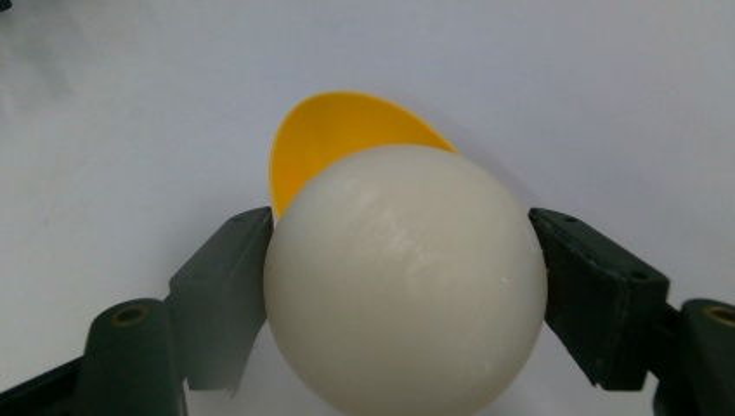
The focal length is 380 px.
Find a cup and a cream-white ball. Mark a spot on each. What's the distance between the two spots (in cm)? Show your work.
Cup: at (342, 137), depth ≈ 17.5 cm
Cream-white ball: at (404, 278), depth ≈ 7.1 cm
Difference in the image plane ≈ 4.9 cm
Depth difference = 17.5 - 7.1 = 10.4 cm
Distance = sqrt(difference in the image plane^2 + depth difference^2) = sqrt(4.9^2 + 10.4^2) = 11.5 cm
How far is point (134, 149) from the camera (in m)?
0.238
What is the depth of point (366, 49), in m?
0.243
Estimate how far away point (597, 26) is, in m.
0.224
